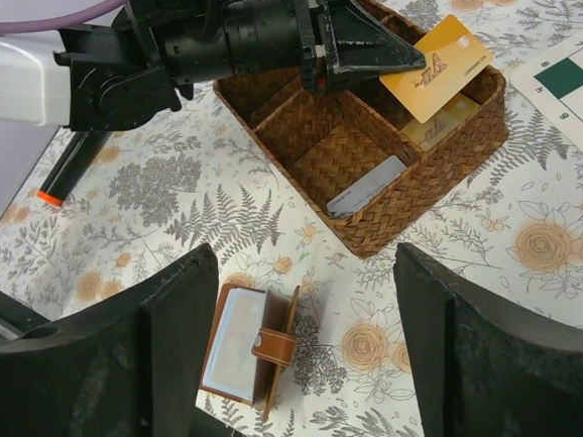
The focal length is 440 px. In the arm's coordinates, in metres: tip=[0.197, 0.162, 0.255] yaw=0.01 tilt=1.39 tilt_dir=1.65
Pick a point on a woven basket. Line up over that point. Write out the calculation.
Woven basket: at (326, 138)
Going straight down, the gripper lands at: (428, 360)
Offset right in the image ≈ -0.082 m
Offset up in the image ≈ 0.243 m
Image right, in the arm's axes = (cos(yaw), sin(yaw)) = (cos(0.01), sin(0.01)) = (1.000, 0.010)
Image up, in the arm's axes = (-sin(yaw), cos(yaw)) = (-0.010, 1.000)
Move = offset right · image right + offset up · image up = -0.082 · (1.000, 0.010) + 0.243 · (-0.010, 1.000) = (-0.084, 0.242) m
Target = tip + move = (0.197, 0.162) + (-0.084, 0.242) = (0.113, 0.404) m
Distance to move = √((-0.084)² + 0.242²) = 0.256 m
Lined up to begin with (within 0.02 m)? 0.256 ≥ 0.02, so no
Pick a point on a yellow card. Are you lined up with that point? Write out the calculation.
Yellow card: at (424, 89)
Going straight down, the gripper lands at: (428, 360)
Offset right in the image ≈ 0.038 m
Offset up in the image ≈ 0.200 m
Image right, in the arm's axes = (cos(yaw), sin(yaw)) = (cos(0.01), sin(0.01)) = (1.000, 0.010)
Image up, in the arm's axes = (-sin(yaw), cos(yaw)) = (-0.010, 1.000)
Move = offset right · image right + offset up · image up = 0.038 · (1.000, 0.010) + 0.200 · (-0.010, 1.000) = (0.036, 0.200) m
Target = tip + move = (0.197, 0.162) + (0.036, 0.200) = (0.233, 0.362) m
Distance to move = √(0.036² + 0.200²) = 0.203 m
Lined up (within 0.02 m)? 0.203 ≥ 0.02, so no
